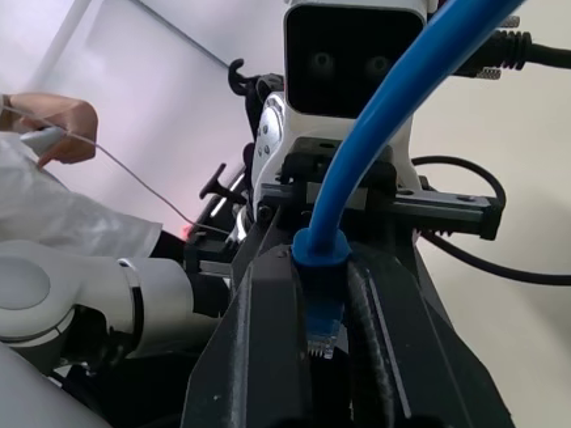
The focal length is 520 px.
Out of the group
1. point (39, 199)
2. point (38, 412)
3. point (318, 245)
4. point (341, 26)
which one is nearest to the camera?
point (318, 245)

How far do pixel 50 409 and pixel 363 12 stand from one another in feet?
0.66

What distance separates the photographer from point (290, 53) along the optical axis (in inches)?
6.32

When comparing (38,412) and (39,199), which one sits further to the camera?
(39,199)

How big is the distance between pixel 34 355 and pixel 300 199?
189 mm

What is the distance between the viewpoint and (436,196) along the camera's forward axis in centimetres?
16.3

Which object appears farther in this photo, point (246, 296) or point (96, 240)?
point (96, 240)

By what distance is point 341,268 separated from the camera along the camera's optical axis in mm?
90

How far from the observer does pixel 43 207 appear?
2.751ft

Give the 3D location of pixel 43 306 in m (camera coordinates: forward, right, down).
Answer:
(0.272, -0.130, 0.050)

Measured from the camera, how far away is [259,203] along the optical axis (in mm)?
173

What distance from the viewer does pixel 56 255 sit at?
303 mm

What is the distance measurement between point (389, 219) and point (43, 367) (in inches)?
8.69

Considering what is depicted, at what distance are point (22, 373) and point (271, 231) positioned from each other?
5.93 inches

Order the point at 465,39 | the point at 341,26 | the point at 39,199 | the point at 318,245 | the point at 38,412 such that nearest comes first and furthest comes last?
the point at 465,39, the point at 318,245, the point at 341,26, the point at 38,412, the point at 39,199

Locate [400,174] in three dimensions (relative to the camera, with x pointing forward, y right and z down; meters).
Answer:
(0.171, 0.037, -0.013)

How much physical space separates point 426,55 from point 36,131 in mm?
993

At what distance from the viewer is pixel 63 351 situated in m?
0.29

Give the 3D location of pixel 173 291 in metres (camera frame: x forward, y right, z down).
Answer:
(0.340, -0.074, 0.051)

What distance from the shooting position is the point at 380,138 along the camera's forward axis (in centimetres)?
7.1

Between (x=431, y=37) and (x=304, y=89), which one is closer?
(x=431, y=37)

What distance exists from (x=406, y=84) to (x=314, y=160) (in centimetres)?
10.3

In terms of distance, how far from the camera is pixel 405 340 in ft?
0.22
